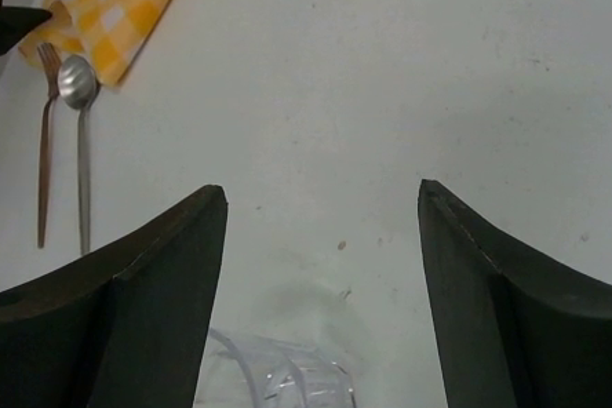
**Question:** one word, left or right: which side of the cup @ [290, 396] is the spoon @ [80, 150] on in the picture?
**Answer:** left

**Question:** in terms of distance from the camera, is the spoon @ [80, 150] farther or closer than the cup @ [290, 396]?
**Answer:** farther

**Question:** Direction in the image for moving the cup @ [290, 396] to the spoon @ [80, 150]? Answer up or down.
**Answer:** up

